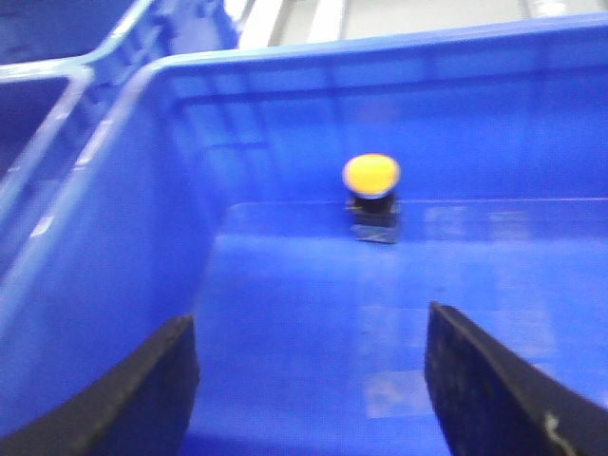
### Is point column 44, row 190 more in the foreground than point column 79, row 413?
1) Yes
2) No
2

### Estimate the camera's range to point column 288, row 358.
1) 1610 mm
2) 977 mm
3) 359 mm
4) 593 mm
3

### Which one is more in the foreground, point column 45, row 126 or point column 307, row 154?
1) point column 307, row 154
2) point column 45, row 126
2

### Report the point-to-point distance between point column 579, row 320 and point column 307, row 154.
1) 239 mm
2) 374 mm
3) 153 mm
1

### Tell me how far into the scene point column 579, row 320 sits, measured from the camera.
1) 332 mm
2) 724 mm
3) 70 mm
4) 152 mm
1

